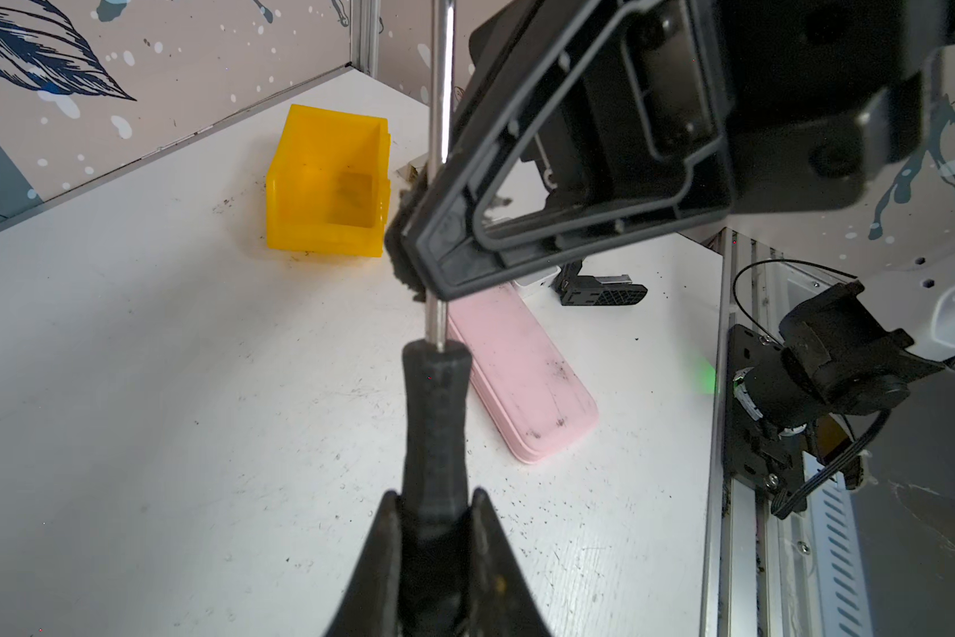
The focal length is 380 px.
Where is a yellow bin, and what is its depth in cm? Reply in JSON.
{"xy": [327, 183], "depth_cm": 51.4}
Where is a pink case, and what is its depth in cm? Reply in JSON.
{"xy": [543, 410], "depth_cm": 34.0}
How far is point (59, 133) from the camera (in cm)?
43.0
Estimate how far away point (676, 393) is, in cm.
41.4
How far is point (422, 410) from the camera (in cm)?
8.1
